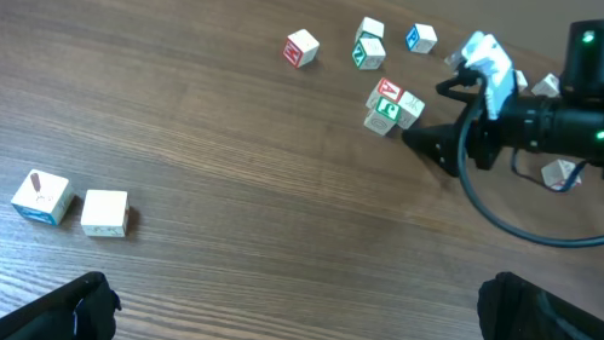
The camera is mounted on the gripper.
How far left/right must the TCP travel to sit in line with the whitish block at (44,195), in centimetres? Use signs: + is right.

-20.1

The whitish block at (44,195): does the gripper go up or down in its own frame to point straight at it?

down

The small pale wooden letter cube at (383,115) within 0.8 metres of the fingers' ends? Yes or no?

yes

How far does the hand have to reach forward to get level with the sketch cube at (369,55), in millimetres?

438

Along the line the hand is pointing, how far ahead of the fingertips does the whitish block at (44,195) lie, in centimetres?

18.5

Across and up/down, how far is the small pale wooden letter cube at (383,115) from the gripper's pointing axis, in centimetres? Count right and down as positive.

[9.1, 9.0]

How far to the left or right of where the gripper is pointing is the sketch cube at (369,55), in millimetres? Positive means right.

83

